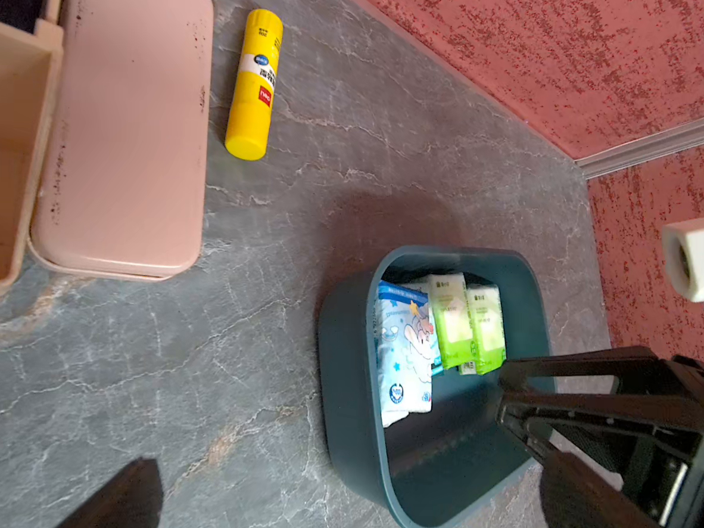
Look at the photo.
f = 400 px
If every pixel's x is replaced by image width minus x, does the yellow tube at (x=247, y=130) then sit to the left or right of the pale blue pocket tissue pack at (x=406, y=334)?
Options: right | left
right
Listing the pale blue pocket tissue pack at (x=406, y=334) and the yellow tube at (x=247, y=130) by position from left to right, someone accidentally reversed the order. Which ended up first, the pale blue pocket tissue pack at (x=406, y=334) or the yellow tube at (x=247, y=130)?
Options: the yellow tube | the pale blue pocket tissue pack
the pale blue pocket tissue pack
